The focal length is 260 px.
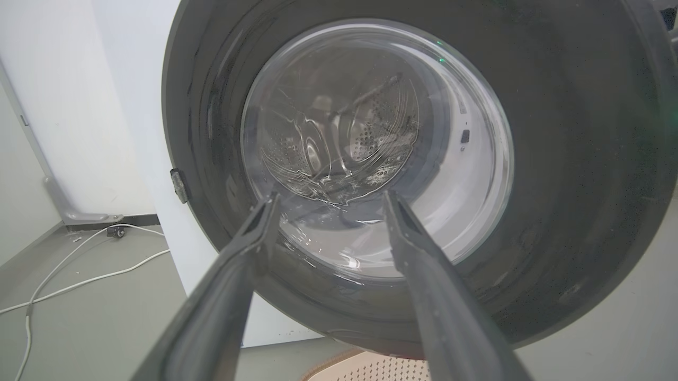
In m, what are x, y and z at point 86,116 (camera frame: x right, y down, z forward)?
(-0.837, -0.222, 0.840)

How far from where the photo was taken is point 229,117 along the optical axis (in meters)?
0.355

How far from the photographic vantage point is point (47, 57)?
0.748 metres

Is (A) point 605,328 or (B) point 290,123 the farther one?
(A) point 605,328

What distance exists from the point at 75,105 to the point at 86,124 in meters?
0.066

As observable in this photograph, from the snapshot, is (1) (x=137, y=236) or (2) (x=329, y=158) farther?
(1) (x=137, y=236)

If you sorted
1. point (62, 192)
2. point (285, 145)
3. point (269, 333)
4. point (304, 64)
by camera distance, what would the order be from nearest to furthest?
1. point (304, 64)
2. point (285, 145)
3. point (269, 333)
4. point (62, 192)

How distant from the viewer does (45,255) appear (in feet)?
2.886

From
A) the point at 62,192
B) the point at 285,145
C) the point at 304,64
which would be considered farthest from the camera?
the point at 62,192

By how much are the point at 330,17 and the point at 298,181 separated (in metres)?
0.255

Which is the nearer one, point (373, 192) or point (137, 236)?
point (373, 192)

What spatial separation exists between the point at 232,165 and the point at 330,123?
0.166 metres

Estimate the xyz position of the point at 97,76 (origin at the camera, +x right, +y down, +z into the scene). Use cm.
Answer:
(-75.6, -33.6, 79.3)

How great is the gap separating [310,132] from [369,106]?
10.5cm

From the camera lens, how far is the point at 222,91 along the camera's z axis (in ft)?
1.084

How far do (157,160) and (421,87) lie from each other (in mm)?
402

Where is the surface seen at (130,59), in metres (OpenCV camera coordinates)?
(-0.251, -0.150, 0.308)

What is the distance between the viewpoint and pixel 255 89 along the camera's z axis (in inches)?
14.20

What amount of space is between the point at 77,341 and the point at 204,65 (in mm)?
787

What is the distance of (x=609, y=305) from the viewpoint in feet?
2.145

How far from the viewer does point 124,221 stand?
1013 millimetres

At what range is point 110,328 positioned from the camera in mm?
644

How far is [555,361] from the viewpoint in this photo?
0.543 m
